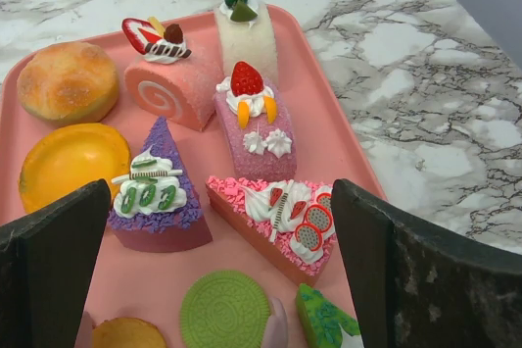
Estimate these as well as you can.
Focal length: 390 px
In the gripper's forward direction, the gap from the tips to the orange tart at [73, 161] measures 5.2 cm.
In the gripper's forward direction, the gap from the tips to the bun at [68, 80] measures 10.1 cm.
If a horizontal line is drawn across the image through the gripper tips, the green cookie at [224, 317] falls below it.
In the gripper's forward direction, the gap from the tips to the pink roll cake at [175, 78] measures 8.9 cm.
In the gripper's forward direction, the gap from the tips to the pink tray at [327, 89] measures 10.4 cm.
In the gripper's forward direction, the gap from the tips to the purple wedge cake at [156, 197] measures 1.9 cm.
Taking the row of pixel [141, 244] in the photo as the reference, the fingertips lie above it.
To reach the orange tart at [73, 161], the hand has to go left.
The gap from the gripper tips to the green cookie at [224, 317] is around 7.6 cm.
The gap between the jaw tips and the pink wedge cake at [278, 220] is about 4.3 cm.
